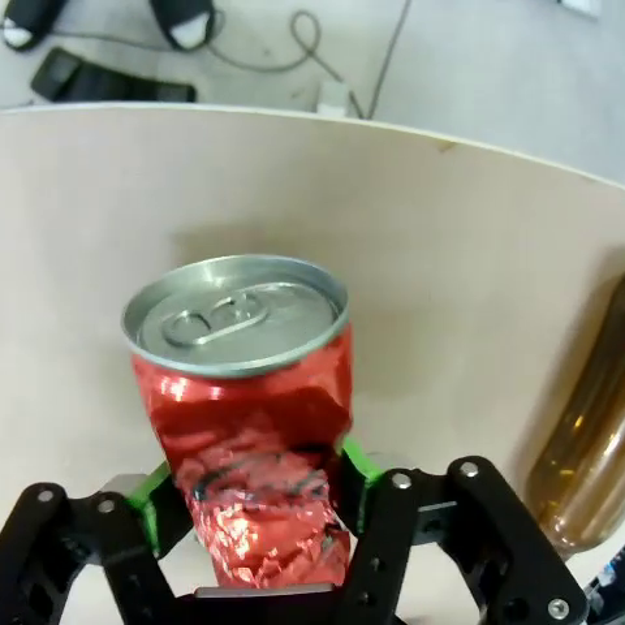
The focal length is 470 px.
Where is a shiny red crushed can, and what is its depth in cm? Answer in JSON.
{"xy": [240, 339], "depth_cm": 10.3}
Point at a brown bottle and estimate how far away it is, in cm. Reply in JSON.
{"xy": [597, 465], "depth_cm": 14.0}
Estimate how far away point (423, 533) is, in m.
0.104
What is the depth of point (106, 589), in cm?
23.3
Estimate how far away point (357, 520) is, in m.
0.114
